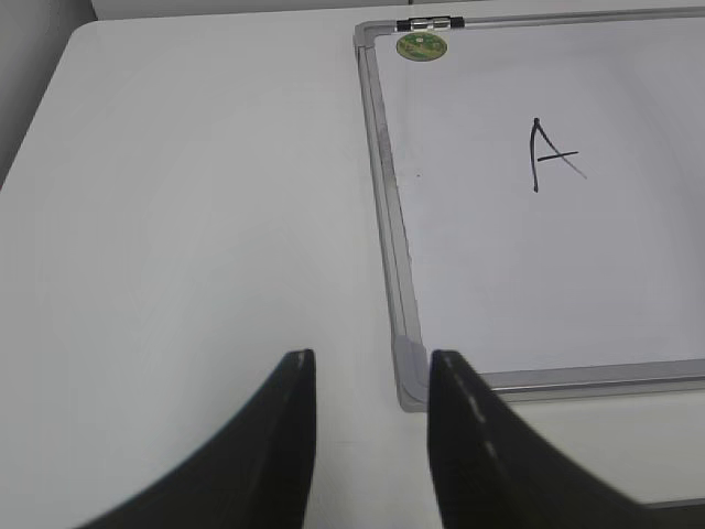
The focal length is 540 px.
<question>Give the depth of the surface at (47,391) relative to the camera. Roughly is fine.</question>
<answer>36 centimeters.</answer>
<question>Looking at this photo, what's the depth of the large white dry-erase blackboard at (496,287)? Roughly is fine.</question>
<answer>40 centimeters.</answer>
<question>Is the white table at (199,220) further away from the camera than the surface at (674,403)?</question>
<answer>Yes.</answer>
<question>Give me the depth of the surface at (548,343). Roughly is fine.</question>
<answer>37 centimeters.</answer>
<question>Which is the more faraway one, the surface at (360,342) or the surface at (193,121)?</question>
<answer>The surface at (193,121).</answer>
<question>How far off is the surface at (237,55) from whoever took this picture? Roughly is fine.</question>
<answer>60 centimeters.</answer>
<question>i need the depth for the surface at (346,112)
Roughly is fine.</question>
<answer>54 centimeters.</answer>
